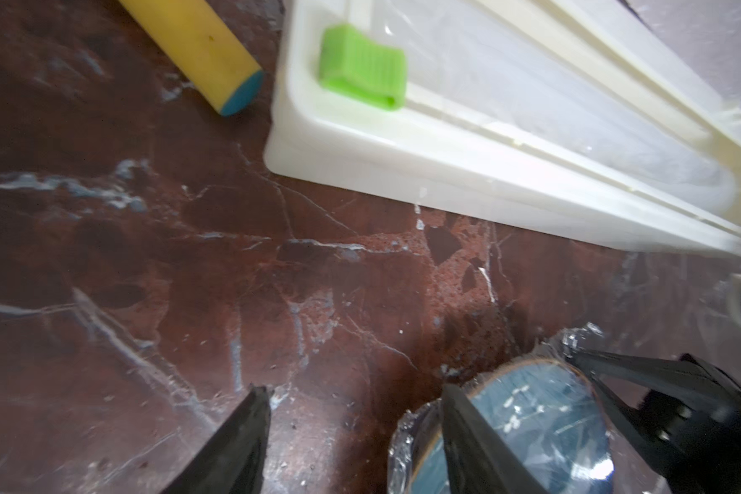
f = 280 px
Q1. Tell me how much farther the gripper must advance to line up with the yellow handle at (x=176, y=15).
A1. 61 millimetres.

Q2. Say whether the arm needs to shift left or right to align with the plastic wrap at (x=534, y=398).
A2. Right.

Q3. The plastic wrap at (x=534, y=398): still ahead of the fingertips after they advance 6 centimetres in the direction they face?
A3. No.

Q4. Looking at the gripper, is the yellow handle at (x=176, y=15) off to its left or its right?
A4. Left.

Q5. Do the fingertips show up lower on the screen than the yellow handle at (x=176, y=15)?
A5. Yes.

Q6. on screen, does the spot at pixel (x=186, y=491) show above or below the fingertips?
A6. Below.

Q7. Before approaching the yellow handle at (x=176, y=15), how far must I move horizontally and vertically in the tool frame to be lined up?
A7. 63 millimetres left and 110 millimetres up.

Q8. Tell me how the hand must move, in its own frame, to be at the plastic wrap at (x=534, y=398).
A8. 104 millimetres right, 62 millimetres down and 44 millimetres forward.

